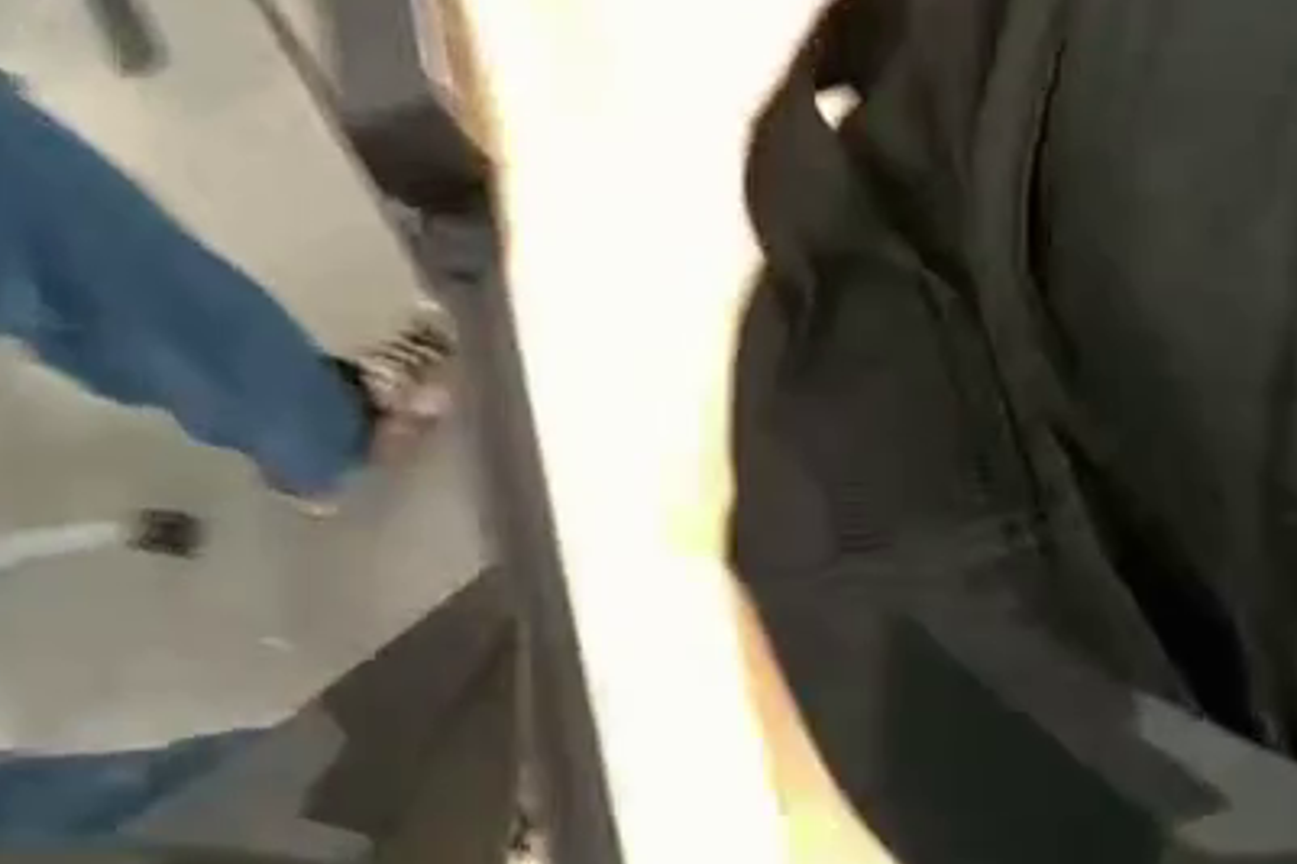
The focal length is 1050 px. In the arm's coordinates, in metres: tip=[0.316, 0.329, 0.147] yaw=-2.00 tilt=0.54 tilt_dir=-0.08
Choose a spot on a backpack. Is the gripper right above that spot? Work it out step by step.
Backpack: pixel (1133, 703)
Where the gripper would land: (751, 586)
Offset right in the image: about 0.035 m
Offset up in the image: about -0.007 m
Image right, in the arm's axes = (cos(yaw), sin(yaw)) = (cos(-2.00), sin(-2.00)) = (-0.416, -0.909)
Image up, in the arm's axes = (-sin(yaw), cos(yaw)) = (0.909, -0.416)
Move = offset right * image right + offset up * image up = 0.035 * (-0.416, -0.909) + (-0.007) * (0.909, -0.416) = (-0.021, -0.029) m
Target = tip + move = (0.316, 0.329) + (-0.021, -0.029) = (0.295, 0.300) m
Length of the move = sqrt((-0.021)^2 + (-0.029)^2) = 0.036 m
Lined up (within 0.02 m)? 0.036 >= 0.02, so no
